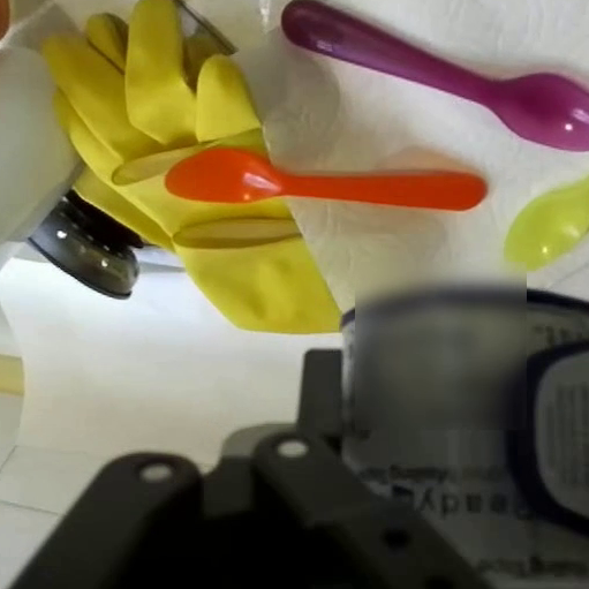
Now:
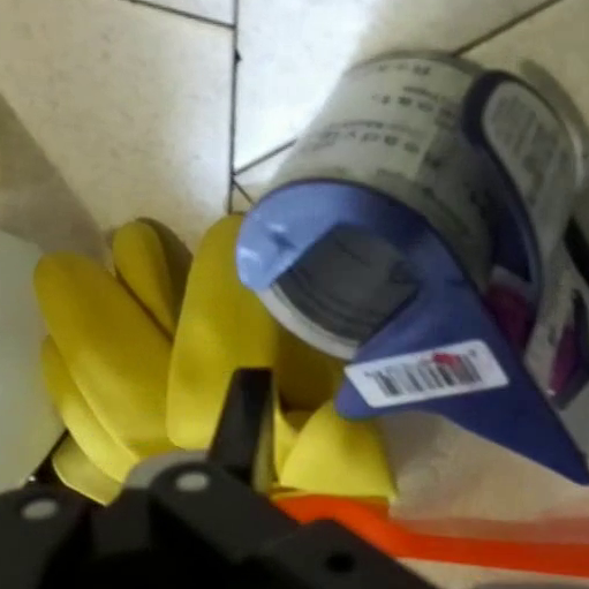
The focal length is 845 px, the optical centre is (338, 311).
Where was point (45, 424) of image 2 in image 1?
[62, 145]
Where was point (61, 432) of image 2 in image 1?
[72, 151]
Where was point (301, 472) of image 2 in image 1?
[204, 127]
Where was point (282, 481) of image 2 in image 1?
[198, 138]
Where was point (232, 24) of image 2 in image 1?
out of view
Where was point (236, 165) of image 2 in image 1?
out of view
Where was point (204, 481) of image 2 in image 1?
on the gripper
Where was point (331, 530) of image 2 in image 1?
on the gripper
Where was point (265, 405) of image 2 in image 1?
on the gripper
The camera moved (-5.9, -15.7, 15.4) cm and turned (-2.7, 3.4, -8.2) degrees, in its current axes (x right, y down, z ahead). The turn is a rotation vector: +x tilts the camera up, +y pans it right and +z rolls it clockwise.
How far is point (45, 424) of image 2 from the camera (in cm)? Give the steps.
Match in image 1: (62, 145)
Lens distortion: small
Corrected for the turn = (62, 145) rotated by (2.7, -3.4, 8.2) degrees = (32, 57)
Disparity in y = 57 - 424 = -367 px
Pixels from centre = 57 - 311 = -254 px
Depth = (focal length · move down - pixels from centre · move ahead) / disparity = (845 · (-15.7) - (-254) · 15.4) / (-367) = (-13266.5 - (-3911.6)) / (-367) = -9354.9 / (-367) = 25.5 cm
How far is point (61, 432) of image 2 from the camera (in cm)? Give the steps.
Match in image 1: (72, 151)
Lens distortion: small
Corrected for the turn = (72, 151) rotated by (2.7, -3.4, 8.2) degrees = (42, 65)
Disparity in y = 65 - 432 = -367 px
Pixels from centre = 65 - 311 = -246 px
Depth = (focal length · move down - pixels from centre · move ahead) / disparity = (845 · (-15.7) - (-246) · 15.4) / (-367) = (-13266.5 - (-3788.4)) / (-367) = -9478.1 / (-367) = 25.8 cm
